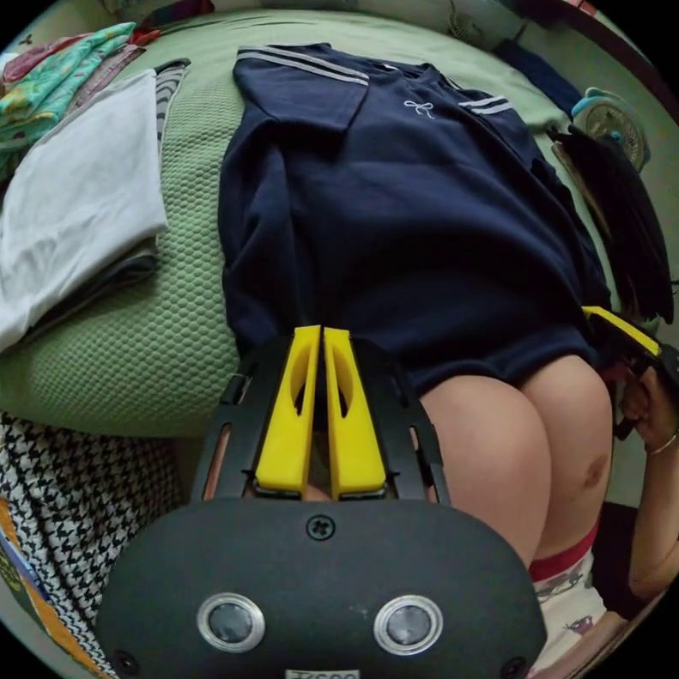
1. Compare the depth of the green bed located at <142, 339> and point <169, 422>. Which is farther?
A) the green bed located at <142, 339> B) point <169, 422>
B) point <169, 422>
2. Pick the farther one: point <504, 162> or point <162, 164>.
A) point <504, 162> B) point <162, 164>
A) point <504, 162>
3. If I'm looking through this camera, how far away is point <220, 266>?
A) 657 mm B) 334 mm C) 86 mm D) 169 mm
D) 169 mm
